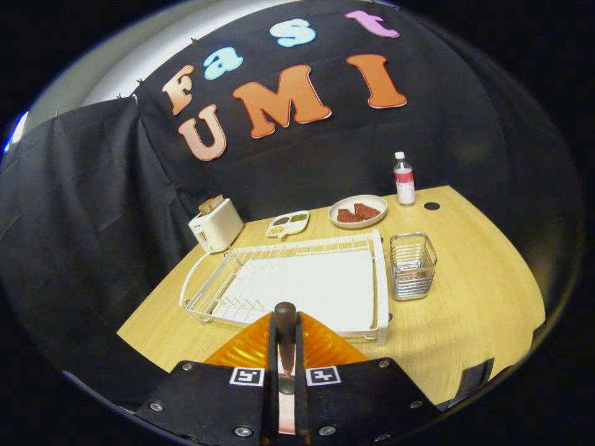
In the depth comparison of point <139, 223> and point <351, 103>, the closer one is point <351, 103>.
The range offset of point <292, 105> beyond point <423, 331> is 42.7 cm.
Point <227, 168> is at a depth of 88.2 cm.
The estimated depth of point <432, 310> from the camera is 25.4 cm.
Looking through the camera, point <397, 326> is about 25.6 cm away.
